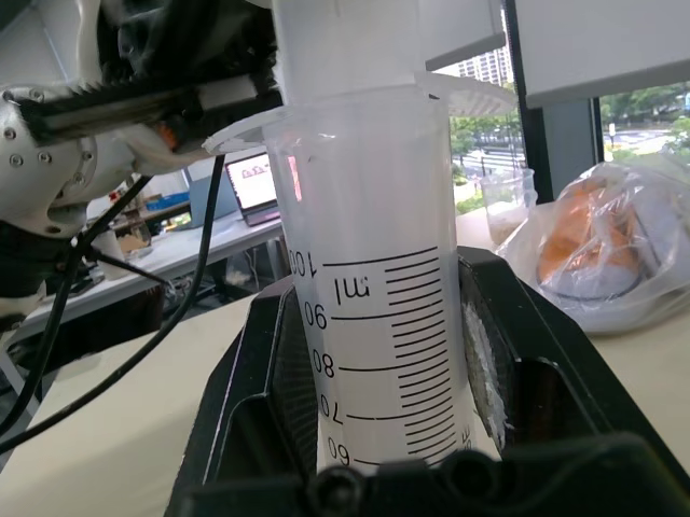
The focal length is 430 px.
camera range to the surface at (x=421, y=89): 73 mm
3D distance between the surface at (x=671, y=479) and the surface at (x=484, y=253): 45 mm
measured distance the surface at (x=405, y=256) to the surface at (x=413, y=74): 32 mm
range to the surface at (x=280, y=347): 70 mm
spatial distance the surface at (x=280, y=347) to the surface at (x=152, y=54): 94 mm
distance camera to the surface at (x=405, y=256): 74 mm
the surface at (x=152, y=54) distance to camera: 116 mm
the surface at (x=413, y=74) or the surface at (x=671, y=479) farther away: The surface at (x=413, y=74)
